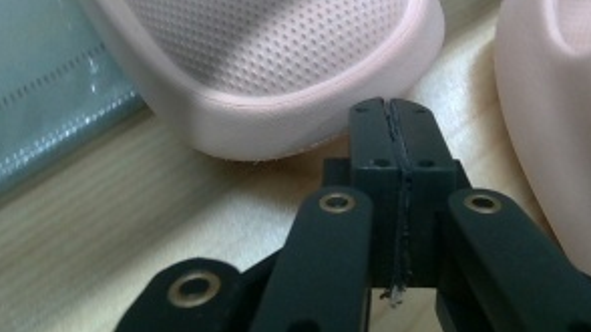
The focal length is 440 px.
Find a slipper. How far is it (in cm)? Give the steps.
Pixel: (262, 5)
Opposite edges: (99, 31), (443, 31)
Apparent size = 443 − 99 = 344 px
Actual size ≈ 8.9 cm
Distance from the camera = focal length × actual size / apparent size = 440 × 8.9 / 344 = 11.4 cm
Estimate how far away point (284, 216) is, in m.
0.130
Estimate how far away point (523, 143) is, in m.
0.125
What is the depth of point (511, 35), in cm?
12.6
